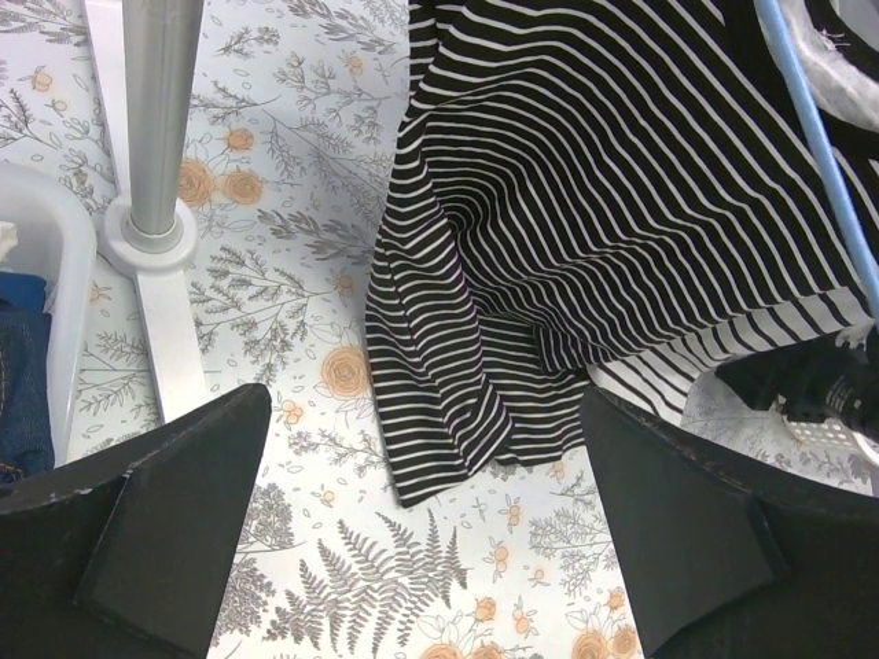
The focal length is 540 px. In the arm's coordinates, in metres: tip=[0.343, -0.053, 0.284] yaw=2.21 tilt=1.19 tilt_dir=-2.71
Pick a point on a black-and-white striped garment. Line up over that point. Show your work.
Black-and-white striped garment: at (609, 218)
Spot straight below the gripper: (253, 446)
Gap right in the image ~ 0.153 m
Gap up in the image ~ 0.123 m
Image right, in the arm's axes = (cos(yaw), sin(yaw)) = (cos(2.21), sin(2.21)) = (-0.597, 0.803)
Image up, in the arm's axes = (-sin(yaw), cos(yaw)) = (-0.803, -0.597)
Move = gap right * image right + gap up * image up = 0.153 * (-0.597, 0.803) + 0.123 * (-0.803, -0.597) = (-0.190, 0.049) m
New position = tip + move = (0.343, -0.053) + (-0.190, 0.049) = (0.153, -0.004) m
Length of the move = sqrt((-0.190)**2 + 0.049**2) = 0.196 m
Lined up before moving (within 0.02 m)? 0.196 >= 0.02, so no
